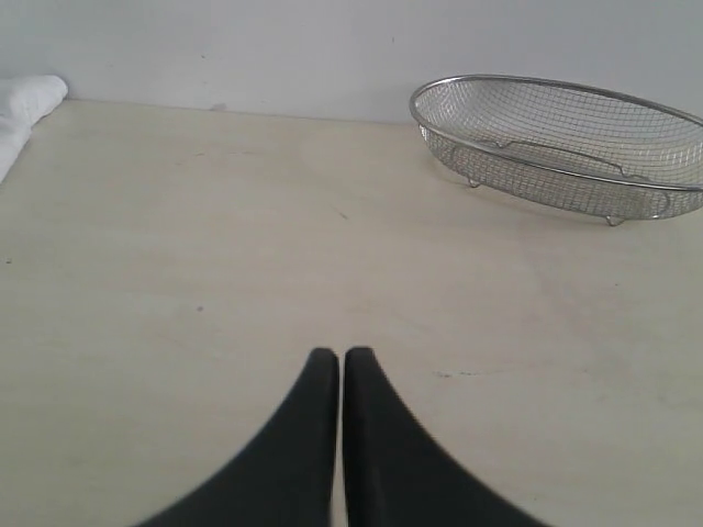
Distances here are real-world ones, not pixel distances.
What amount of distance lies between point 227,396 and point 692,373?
29.7cm

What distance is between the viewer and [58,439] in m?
0.30

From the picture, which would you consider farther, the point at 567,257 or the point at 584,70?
the point at 584,70

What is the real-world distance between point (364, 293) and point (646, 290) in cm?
21.8

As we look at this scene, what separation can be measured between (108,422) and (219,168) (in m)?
0.31

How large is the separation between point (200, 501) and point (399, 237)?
1.351 feet

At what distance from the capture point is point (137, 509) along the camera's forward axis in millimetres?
270

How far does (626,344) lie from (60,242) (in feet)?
1.44

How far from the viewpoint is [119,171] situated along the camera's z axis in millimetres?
549

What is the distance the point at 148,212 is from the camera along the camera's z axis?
0.49m

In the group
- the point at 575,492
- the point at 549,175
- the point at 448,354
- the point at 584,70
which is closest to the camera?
the point at 575,492

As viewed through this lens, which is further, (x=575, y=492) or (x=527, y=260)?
(x=527, y=260)

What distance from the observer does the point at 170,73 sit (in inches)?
25.96

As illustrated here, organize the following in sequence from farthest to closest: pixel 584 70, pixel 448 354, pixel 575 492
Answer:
pixel 584 70, pixel 448 354, pixel 575 492

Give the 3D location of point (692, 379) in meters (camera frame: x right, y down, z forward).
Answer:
(0.219, 0.089, 0.350)

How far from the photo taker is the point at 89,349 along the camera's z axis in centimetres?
35.5

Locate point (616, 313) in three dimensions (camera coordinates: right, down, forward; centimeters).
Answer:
(19.5, 5.3, 39.9)

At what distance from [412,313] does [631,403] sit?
0.15 meters

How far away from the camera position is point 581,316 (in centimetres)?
39.5

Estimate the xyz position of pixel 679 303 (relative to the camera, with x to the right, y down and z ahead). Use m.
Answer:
(0.247, 0.047, 0.411)

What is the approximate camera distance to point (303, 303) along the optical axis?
1.301 feet

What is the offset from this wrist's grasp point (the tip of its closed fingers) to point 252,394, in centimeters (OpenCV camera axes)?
(-5.9, 6.1, 20.8)

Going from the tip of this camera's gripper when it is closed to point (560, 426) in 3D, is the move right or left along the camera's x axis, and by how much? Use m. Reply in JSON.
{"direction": "right", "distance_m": 0.123}

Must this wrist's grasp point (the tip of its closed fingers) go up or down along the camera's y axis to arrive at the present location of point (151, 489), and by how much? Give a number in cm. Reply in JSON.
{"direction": "down", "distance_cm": 9.5}

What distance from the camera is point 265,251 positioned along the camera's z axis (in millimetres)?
447

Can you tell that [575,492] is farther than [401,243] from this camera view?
No

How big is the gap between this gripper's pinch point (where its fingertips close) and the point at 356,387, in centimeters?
2.4
